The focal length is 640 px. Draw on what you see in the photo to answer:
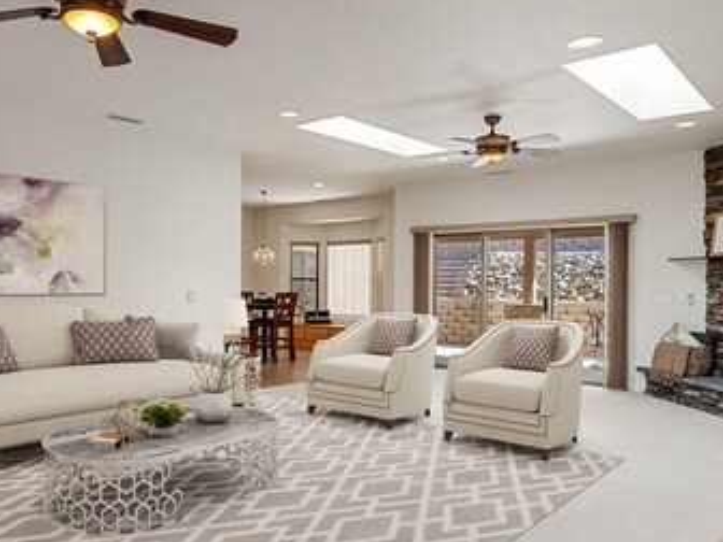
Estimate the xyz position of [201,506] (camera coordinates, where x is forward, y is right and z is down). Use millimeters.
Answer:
(3219, -849, 1242)

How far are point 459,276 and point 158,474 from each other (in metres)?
6.48

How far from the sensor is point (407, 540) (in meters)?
2.92

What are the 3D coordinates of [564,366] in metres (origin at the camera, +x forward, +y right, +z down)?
(4.42, 1.34, 0.65)

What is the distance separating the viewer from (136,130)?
576 cm

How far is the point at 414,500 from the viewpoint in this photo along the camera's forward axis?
3.47 m

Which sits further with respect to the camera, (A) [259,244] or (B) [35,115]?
(A) [259,244]

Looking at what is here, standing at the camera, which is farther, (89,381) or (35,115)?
(35,115)

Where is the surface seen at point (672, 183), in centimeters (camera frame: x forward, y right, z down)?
(726, 327, -91)

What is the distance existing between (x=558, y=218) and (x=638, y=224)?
34.5 inches

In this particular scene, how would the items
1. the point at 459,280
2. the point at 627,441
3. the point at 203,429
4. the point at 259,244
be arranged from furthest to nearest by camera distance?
1. the point at 259,244
2. the point at 459,280
3. the point at 627,441
4. the point at 203,429

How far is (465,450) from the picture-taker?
4.52 metres

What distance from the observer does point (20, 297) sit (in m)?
4.84

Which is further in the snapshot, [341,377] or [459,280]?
[459,280]

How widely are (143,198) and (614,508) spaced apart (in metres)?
4.53

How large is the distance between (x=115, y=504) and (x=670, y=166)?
6630mm

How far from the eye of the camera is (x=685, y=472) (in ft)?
13.9

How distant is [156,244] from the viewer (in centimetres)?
591

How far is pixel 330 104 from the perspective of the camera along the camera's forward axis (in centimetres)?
507

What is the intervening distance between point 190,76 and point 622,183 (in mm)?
5210

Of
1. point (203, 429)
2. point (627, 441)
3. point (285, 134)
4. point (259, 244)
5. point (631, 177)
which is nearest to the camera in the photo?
point (203, 429)

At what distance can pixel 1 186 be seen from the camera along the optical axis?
4.74 m

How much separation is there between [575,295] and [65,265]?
600 centimetres
